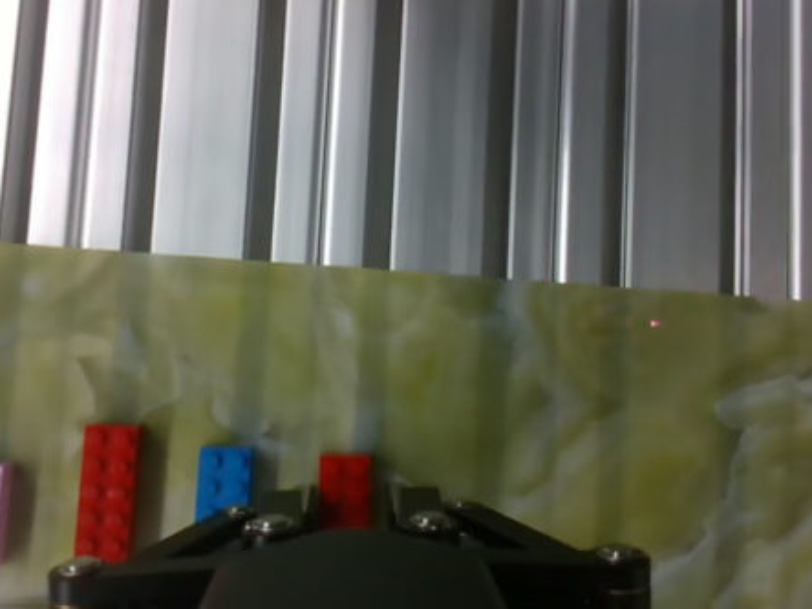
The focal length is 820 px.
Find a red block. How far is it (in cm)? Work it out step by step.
Location: (112, 441)
Endpoints: (79, 491), (134, 495)
Span in the image = sqrt((134 - 79)**2 + (495 - 491)**2) = 55 px
Actual span ~ 1.6 cm
Distance = focal length * actual span / span in the image = 820 * 1.6 / 55 = 23.9 cm
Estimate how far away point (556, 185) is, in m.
0.28
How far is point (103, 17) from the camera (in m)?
0.28
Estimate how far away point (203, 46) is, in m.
0.28
